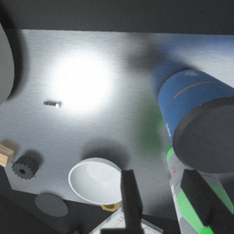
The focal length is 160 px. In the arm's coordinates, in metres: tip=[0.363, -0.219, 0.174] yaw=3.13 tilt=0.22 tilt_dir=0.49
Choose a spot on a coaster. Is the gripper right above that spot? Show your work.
Coaster: at (51, 204)
Going straight down, the gripper lands at: (144, 91)
Offset right in the image ≈ -0.190 m
Offset up in the image ≈ -0.311 m
Image right, in the arm's axes = (cos(yaw), sin(yaw)) = (cos(3.13), sin(3.13)) = (-1.000, 0.012)
Image up, in the arm's axes = (-sin(yaw), cos(yaw)) = (-0.012, -1.000)
Move = offset right * image right + offset up * image up = -0.190 * (-1.000, 0.012) + (-0.311) * (-0.012, -1.000) = (0.194, 0.309) m
Target = tip + move = (0.363, -0.219) + (0.194, 0.309) = (0.557, 0.090) m
Length of the move = sqrt(0.194^2 + 0.309^2) = 0.365 m
Lined up (within 0.02 m)? 0.365 >= 0.02, so no
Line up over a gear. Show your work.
Gear: at (26, 165)
Going straight down, the gripper lands at: (144, 91)
Offset right in the image ≈ -0.214 m
Offset up in the image ≈ -0.165 m
Image right, in the arm's axes = (cos(yaw), sin(yaw)) = (cos(3.13), sin(3.13)) = (-1.000, 0.012)
Image up, in the arm's axes = (-sin(yaw), cos(yaw)) = (-0.012, -1.000)
Move = offset right * image right + offset up * image up = -0.214 * (-1.000, 0.012) + (-0.165) * (-0.012, -1.000) = (0.216, 0.162) m
Target = tip + move = (0.363, -0.219) + (0.216, 0.162) = (0.579, -0.057) m
Length of the move = sqrt(0.216^2 + 0.162^2) = 0.270 m
Lined up before moving (within 0.02 m)? 0.270 >= 0.02, so no
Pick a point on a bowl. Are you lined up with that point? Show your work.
Bowl: at (96, 181)
Going straight down, the gripper lands at: (144, 91)
Offset right in the image ≈ -0.073 m
Offset up in the image ≈ -0.199 m
Image right, in the arm's axes = (cos(yaw), sin(yaw)) = (cos(3.13), sin(3.13)) = (-1.000, 0.012)
Image up, in the arm's axes = (-sin(yaw), cos(yaw)) = (-0.012, -1.000)
Move = offset right * image right + offset up * image up = -0.073 * (-1.000, 0.012) + (-0.199) * (-0.012, -1.000) = (0.075, 0.198) m
Target = tip + move = (0.363, -0.219) + (0.075, 0.198) = (0.438, -0.021) m
Length of the move = sqrt(0.075^2 + 0.198^2) = 0.212 m
Lined up (within 0.02 m)? 0.212 >= 0.02, so no
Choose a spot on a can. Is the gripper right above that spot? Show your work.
Can: at (210, 123)
Going straight down, the gripper lands at: (144, 91)
Offset right in the image ≈ 0.043 m
Offset up in the image ≈ 0.013 m, ignoring height (the point only appears below the landing spot because of the viewpoint)
Image right, in the arm's axes = (cos(yaw), sin(yaw)) = (cos(3.13), sin(3.13)) = (-1.000, 0.012)
Image up, in the arm's axes = (-sin(yaw), cos(yaw)) = (-0.012, -1.000)
Move = offset right * image right + offset up * image up = 0.043 * (-1.000, 0.012) + 0.013 * (-0.012, -1.000) = (-0.043, -0.012) m
Target = tip + move = (0.363, -0.219) + (-0.043, -0.012) = (0.320, -0.231) m
Length of the move = sqrt((-0.043)^2 + (-0.012)^2) = 0.045 m
Lined up (within 0.02 m)? 0.045 >= 0.02, so no
